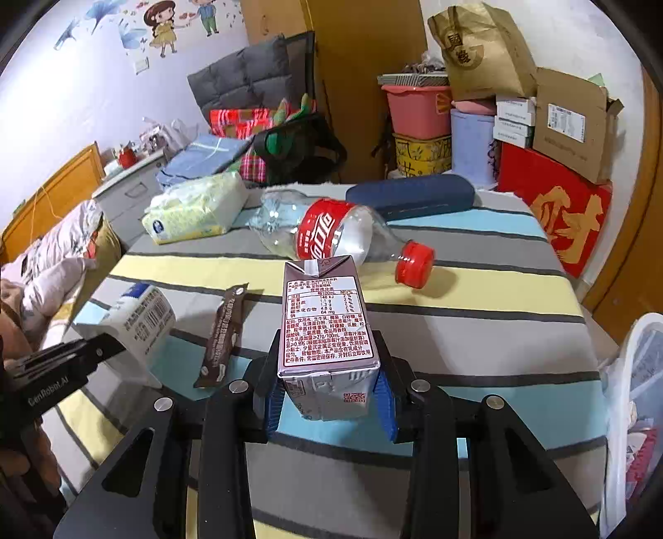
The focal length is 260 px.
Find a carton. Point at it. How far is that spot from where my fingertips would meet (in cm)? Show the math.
Where the fingertips would meet: pixel (327, 345), depth: about 12.9 cm
Carton: pixel (327, 356), depth: about 8.8 cm
Forward = object depth - fingertip depth = 8.8 - 12.9 = -4.1 cm
Right of the fingertips: about 0.0 cm
Down from the fingertips: about -0.8 cm
Distance = sqrt(forward^2 + right^2 + down^2) = sqrt((-4.1)^2 + 0.0^2 + (-0.8)^2) = 4.2 cm
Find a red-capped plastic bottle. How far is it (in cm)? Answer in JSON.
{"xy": [295, 225], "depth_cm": 18.1}
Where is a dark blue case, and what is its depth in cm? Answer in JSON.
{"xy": [436, 193], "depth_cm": 24.1}
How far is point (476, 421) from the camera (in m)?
0.061
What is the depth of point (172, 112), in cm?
98.6
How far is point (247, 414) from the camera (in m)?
0.067
